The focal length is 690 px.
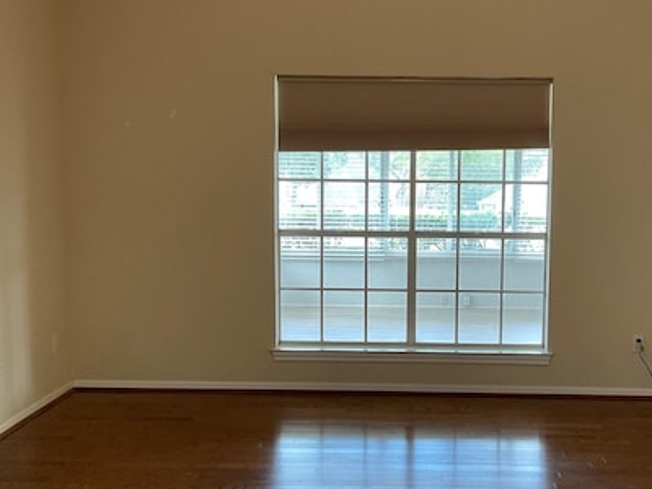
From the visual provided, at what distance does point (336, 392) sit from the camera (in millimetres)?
4585

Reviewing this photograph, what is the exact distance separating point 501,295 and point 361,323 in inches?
37.8

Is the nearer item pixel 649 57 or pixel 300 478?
pixel 300 478

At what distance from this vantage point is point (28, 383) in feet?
14.1

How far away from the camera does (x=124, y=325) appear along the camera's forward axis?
473 cm

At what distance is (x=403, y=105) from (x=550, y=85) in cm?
94

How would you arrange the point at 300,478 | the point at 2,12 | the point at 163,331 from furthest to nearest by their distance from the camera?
the point at 163,331, the point at 2,12, the point at 300,478

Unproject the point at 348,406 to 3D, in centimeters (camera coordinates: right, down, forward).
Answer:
(14, 101, 430)

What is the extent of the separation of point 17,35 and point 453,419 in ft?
10.9

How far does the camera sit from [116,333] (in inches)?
187

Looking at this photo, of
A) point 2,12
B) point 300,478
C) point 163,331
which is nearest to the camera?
point 300,478

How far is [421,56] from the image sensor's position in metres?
4.37

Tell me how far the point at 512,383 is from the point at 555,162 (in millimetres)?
1471

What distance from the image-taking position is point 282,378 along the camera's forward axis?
15.2 ft

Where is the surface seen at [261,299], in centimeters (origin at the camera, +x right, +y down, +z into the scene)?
(-41, 36, 460)

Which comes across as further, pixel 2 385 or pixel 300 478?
pixel 2 385

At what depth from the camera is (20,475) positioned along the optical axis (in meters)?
3.41

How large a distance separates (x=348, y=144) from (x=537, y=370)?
6.33ft

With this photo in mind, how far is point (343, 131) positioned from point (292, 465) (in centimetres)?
213

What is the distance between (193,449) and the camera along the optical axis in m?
3.67

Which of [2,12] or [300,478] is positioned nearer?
[300,478]

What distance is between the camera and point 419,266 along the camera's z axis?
4.58 metres

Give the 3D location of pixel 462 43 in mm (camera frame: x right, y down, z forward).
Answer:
(863, -1270, 4335)
